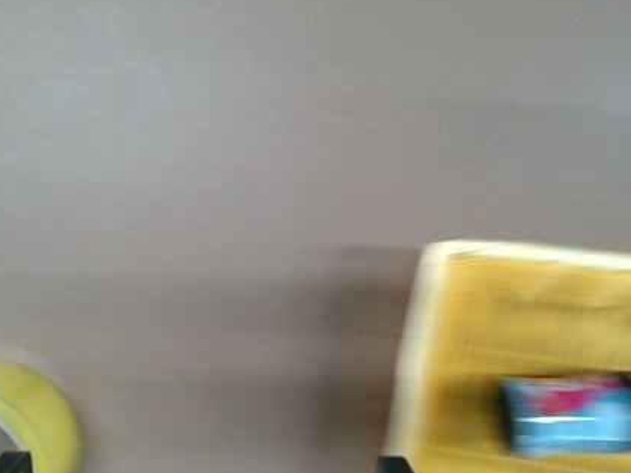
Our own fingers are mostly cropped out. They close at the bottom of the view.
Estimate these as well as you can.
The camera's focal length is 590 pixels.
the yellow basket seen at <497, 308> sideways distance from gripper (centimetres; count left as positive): -17
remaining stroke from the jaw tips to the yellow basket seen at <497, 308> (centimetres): 21
